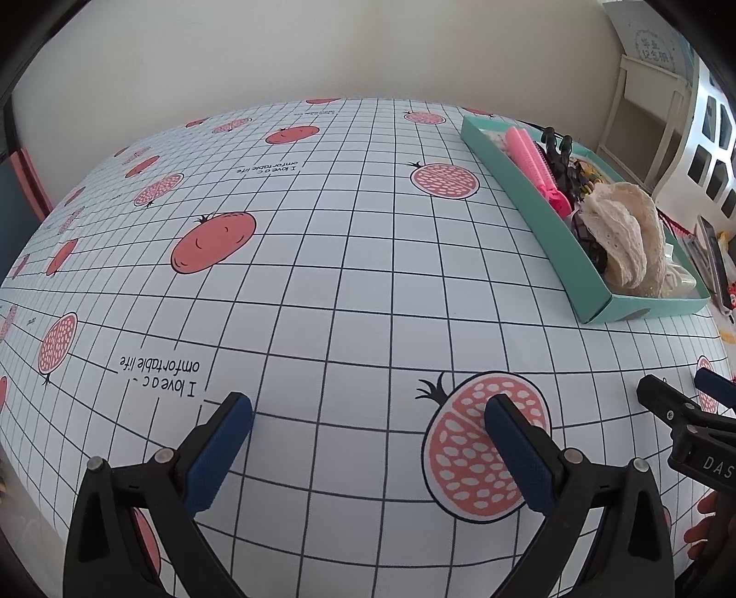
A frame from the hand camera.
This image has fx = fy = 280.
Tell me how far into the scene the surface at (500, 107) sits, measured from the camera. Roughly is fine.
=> 43 cm
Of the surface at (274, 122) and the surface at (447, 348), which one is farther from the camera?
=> the surface at (274, 122)
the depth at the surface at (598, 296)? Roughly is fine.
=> 12 cm
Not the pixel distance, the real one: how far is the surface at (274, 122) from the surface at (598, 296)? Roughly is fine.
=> 46 cm
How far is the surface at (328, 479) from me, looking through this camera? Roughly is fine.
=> 10 cm
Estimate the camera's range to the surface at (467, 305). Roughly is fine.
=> 14 cm
